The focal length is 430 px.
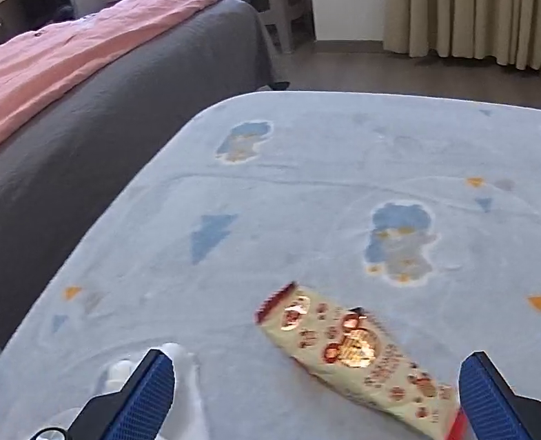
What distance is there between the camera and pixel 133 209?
0.379 m

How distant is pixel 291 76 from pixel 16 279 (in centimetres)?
148.1

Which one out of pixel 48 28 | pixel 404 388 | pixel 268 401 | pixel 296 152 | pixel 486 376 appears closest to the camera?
pixel 486 376

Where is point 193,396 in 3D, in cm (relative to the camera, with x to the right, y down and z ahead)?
(-4.6, 10.0, 22.5)

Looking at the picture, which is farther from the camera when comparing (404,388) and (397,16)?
(397,16)

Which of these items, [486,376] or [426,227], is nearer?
[486,376]

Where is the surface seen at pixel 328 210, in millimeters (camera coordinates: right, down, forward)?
(46, -7, 332)

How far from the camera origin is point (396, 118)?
1.417 ft

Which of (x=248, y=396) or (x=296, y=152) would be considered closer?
(x=248, y=396)

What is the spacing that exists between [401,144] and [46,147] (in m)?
0.485

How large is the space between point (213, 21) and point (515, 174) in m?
0.818

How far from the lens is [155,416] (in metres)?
0.097

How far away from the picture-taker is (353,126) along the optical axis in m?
0.429

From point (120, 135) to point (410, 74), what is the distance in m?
1.316

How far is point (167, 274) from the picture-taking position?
306 mm

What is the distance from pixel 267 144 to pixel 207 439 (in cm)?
29.7

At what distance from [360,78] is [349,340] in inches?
61.74

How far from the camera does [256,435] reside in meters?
0.202

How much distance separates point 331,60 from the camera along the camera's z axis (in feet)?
5.958

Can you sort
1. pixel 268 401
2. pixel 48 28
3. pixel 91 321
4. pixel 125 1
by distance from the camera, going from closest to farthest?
1. pixel 268 401
2. pixel 91 321
3. pixel 125 1
4. pixel 48 28

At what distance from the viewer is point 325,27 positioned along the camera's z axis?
1.878 m

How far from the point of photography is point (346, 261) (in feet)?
0.943

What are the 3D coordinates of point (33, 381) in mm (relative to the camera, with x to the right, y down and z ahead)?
(-169, 108, 246)
